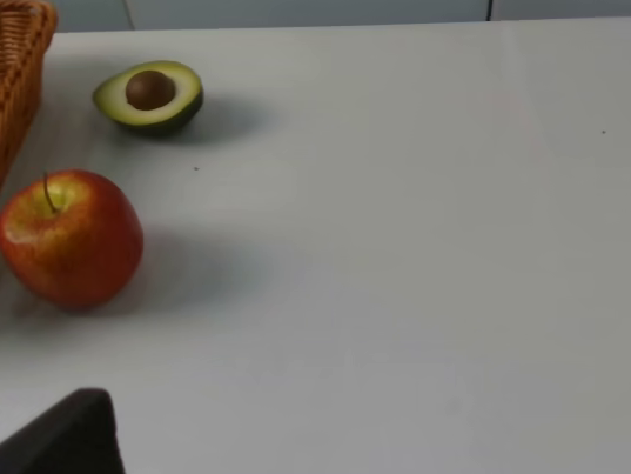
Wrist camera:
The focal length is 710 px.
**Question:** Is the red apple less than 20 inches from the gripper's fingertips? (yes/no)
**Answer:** yes

